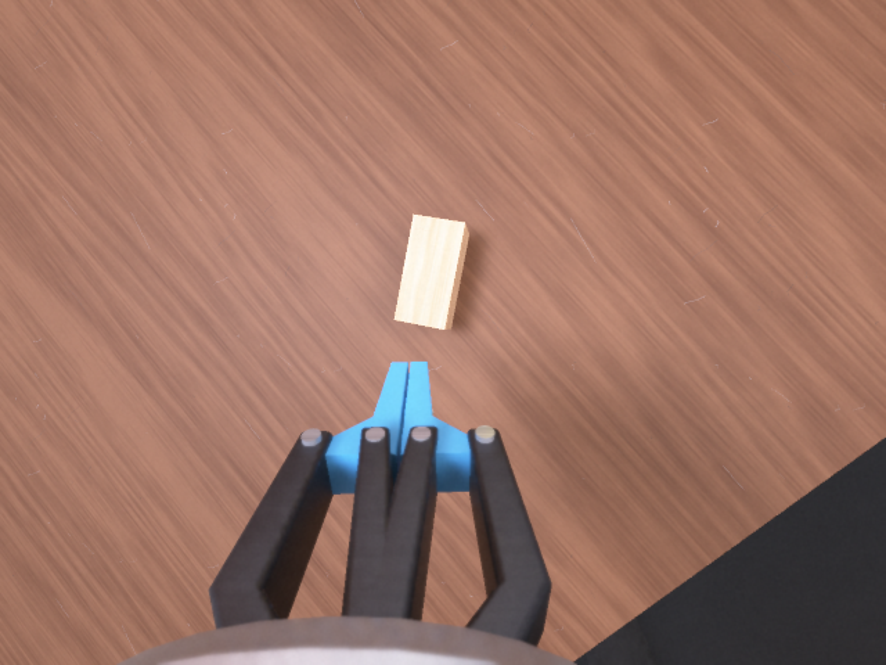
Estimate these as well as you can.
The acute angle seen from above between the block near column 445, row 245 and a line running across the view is 79°.
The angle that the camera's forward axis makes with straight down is 9°.
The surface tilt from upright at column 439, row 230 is 90°.
